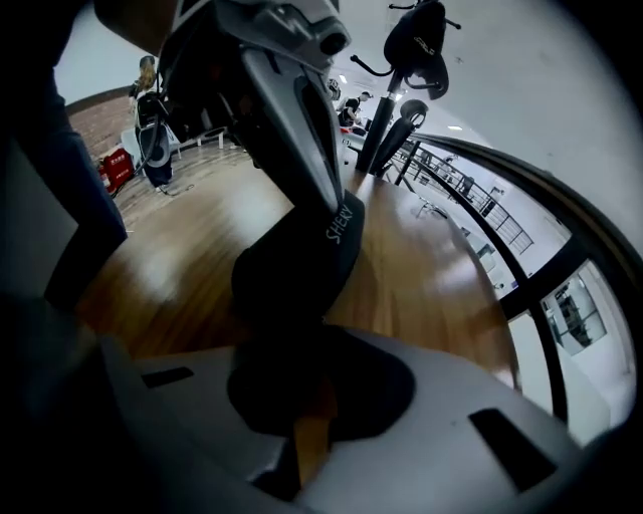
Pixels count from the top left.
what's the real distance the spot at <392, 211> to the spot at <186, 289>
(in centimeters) 33.0 cm.
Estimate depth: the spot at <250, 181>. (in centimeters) 23.5 cm.
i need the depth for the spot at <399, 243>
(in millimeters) 213 mm.
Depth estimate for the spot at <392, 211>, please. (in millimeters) 284 mm.
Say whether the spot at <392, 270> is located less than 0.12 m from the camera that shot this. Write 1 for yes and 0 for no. 0
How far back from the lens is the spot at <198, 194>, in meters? 0.180 m.
